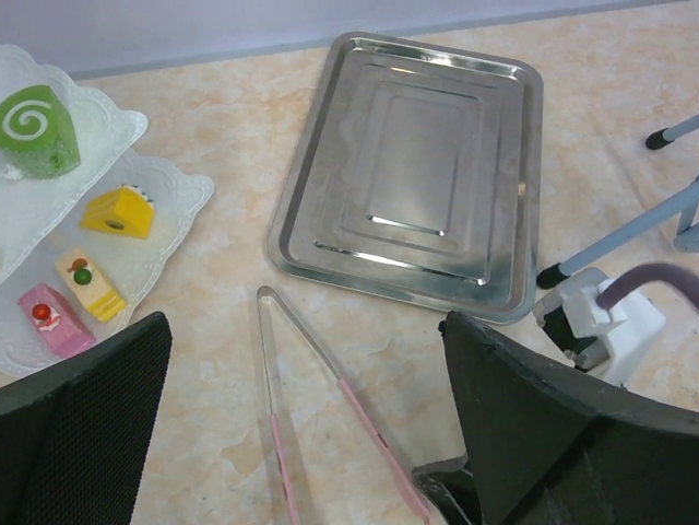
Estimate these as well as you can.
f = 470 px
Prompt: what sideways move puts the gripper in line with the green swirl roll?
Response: left 18.7 cm

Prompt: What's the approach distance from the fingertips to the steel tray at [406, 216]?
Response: 27.2 cm

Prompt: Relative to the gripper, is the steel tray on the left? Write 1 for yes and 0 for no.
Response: 0

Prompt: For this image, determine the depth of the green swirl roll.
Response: 32.1 cm

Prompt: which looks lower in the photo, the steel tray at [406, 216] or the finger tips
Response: the finger tips

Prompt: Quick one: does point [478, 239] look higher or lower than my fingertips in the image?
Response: higher

